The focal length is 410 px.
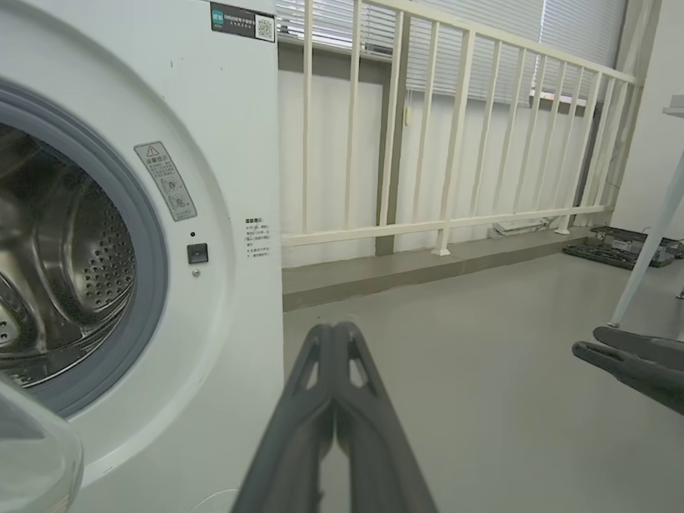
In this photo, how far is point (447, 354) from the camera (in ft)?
3.725

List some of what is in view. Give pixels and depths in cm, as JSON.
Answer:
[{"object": "white railing", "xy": [446, 122], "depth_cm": 158.9}]

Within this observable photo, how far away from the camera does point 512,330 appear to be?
1285 millimetres

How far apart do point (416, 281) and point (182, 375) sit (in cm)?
125.7

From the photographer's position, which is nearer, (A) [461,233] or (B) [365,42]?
(B) [365,42]

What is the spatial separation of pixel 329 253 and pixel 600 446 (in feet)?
3.581

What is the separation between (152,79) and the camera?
0.359m

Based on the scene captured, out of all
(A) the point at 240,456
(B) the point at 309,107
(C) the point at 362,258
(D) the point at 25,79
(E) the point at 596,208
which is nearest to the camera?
(D) the point at 25,79

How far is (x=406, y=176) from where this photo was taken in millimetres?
1614

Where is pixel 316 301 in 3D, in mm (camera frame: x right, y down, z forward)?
(-86, 158, 1396)

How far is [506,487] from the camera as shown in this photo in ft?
2.315

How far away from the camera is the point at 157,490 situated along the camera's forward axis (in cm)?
47.1

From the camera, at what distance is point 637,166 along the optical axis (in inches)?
87.88

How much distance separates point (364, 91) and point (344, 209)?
1.392 ft

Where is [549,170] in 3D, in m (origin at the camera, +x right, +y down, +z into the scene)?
(1.027, -0.424, 2.018)

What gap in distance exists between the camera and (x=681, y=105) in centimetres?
111.0

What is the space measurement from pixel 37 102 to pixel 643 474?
3.469 ft

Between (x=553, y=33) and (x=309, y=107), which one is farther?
(x=553, y=33)
